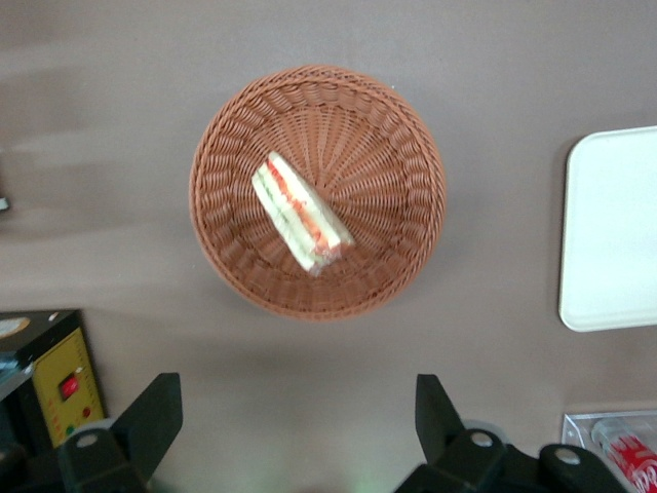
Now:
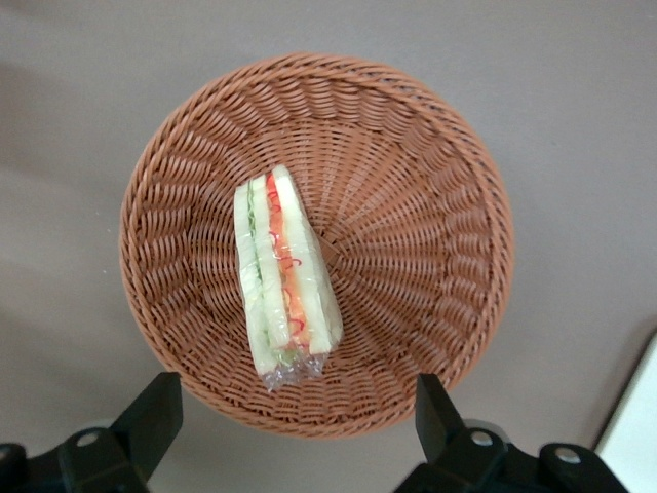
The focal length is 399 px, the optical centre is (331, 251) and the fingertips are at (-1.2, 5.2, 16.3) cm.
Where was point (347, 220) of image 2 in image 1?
[326, 168]
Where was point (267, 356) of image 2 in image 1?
[307, 259]
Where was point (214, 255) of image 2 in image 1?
[255, 226]
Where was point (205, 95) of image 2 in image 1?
[211, 129]
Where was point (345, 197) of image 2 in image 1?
[319, 154]
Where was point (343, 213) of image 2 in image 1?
[322, 165]
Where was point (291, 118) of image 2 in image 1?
[265, 120]
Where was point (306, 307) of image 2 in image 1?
[318, 223]
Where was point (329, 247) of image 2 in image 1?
[322, 190]
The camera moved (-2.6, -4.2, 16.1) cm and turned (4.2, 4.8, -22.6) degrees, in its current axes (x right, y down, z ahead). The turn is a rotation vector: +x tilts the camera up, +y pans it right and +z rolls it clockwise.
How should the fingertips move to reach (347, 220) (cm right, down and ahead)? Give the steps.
Same point in image 1: (326, 168)
Lens distortion: small
Corrected for the turn = (326, 168) rotated by (-4.2, -4.8, 22.6) degrees = (320, 195)
Disparity in x = 320 − 347 = -27 px
Pixels from centre = 320 − 331 = -11 px
Depth = (focal length × move right − pixels from centre × move ahead) / disparity = (399 × (-2.6) − (-11) × 16.1) / (-27) = (-1037.4 − (-177.1)) / (-27) = -860.3 / (-27) = 31.9 cm
Right of the camera = (x − centre x) × depth / focal length = (347 − 331) × 31.9 / 399 = 1.3 cm
Down from the camera = (y − centre y) × depth / focal length = (220 − 251) × 31.9 / 399 = -2.5 cm
From the fingertips = (right, down, depth) − fingertips = (1.3, -2.5, 31.9) − (-1.2, 5.2, 16.3) = (2.5, -7.7, 15.6) cm
If I closed now, would that point be between the fingertips? no
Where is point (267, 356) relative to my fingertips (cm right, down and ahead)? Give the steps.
Same point in image 1: (307, 259)
Lens distortion: small
Corrected for the turn = (307, 259) rotated by (-4.2, -4.8, 22.6) degrees = (267, 271)
Disparity in y = 271 − 356 = -85 px
Pixels from centre = 271 − 251 = 20 px
Depth = (focal length × move down − pixels from centre × move ahead) / disparity = (399 × (-4.2) − 20 × 16.1) / (-85) = (-1675.8 − 322) / (-85) = -1997.8 / (-85) = 23.5 cm
Right of the camera = (x − centre x) × depth / focal length = (267 − 331) × 23.5 / 399 = -3.8 cm
Down from the camera = (y − centre y) × depth / focal length = (356 − 251) × 23.5 / 399 = 6.2 cm
From the fingertips = (right, down, depth) − fingertips = (-3.8, 6.2, 23.5) − (-1.2, 5.2, 16.3) = (-2.6, 1.0, 7.2) cm
If I closed now, would that point be between the fingertips? no
